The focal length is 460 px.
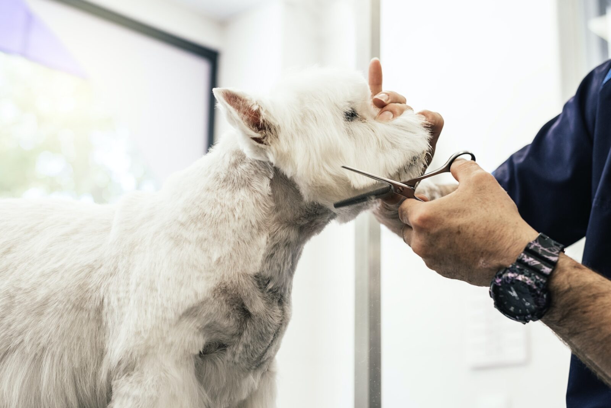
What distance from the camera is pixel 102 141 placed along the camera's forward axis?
7.19ft

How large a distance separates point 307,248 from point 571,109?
3.37 ft

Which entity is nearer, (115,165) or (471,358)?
(471,358)

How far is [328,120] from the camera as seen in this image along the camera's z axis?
2.34 feet

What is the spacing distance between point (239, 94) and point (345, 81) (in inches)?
7.6

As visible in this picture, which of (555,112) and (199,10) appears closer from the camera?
(555,112)

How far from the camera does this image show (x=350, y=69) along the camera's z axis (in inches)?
32.7

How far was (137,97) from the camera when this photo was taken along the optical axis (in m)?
2.30

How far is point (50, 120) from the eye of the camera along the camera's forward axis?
82.0 inches

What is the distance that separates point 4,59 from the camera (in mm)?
1953

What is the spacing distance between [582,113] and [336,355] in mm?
762

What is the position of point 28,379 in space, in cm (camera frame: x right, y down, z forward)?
(-35, 22, 58)

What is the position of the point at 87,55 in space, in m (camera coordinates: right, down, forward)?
(-1.00, -0.68, 2.13)

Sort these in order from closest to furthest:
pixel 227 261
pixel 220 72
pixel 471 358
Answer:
pixel 227 261 < pixel 471 358 < pixel 220 72

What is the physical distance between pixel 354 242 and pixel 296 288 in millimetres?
801

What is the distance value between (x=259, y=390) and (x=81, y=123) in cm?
189

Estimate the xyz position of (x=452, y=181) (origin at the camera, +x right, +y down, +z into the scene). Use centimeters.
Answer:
(32, -5, 103)

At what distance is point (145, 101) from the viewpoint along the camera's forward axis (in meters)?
2.32

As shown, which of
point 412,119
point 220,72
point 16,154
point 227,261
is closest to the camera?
point 227,261

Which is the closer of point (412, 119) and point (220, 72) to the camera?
point (412, 119)

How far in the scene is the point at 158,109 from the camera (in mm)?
2381

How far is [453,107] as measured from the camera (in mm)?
999

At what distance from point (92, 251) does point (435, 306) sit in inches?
26.7
